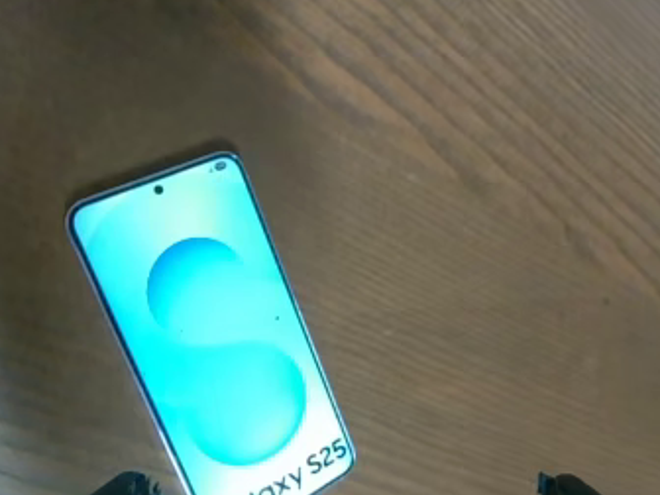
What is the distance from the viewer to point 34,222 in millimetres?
225

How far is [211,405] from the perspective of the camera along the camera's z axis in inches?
9.55

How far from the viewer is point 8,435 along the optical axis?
8.59 inches

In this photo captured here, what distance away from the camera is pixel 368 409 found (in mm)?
288

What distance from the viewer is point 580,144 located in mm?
363

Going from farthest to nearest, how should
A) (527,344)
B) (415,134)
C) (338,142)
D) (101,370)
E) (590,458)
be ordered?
(590,458) → (527,344) → (415,134) → (338,142) → (101,370)

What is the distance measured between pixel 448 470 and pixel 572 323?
0.372 feet

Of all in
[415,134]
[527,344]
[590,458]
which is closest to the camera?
[415,134]

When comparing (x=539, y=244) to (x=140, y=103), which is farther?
(x=539, y=244)

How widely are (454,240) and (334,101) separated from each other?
0.090 meters

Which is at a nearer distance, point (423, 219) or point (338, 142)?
point (338, 142)

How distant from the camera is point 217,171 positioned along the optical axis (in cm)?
24.8

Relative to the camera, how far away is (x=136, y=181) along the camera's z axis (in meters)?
0.235

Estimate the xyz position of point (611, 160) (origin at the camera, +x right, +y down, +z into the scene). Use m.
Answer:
(0.167, -0.051, 0.377)

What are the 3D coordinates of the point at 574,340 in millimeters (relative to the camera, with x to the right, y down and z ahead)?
(139, 53, 357)

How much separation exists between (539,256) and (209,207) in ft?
0.619

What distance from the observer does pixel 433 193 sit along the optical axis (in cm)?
31.1

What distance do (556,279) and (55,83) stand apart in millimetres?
264

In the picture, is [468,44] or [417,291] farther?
[468,44]

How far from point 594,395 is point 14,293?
30.7 cm

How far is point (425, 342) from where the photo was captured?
0.305 m

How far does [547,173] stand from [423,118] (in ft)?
0.285

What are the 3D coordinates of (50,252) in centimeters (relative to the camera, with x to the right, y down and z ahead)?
(-9.9, 0.2, 22.7)
